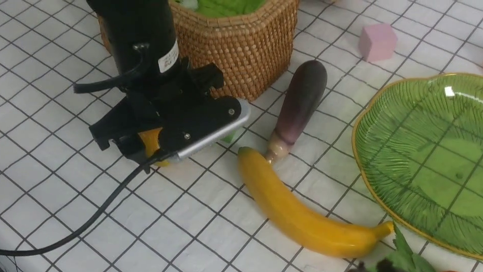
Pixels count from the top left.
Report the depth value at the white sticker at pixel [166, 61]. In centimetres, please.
Roughly 39.8 centimetres.

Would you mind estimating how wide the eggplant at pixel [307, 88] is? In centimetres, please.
Roughly 3.7 centimetres.

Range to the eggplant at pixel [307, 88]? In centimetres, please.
Roughly 56.9 centimetres.

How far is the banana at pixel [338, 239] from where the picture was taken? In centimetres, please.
Roughly 45.9 centimetres.

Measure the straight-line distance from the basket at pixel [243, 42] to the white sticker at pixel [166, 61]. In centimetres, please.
Roughly 15.5 centimetres.

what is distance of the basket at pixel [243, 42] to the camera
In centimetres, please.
Roughly 51.9 centimetres.

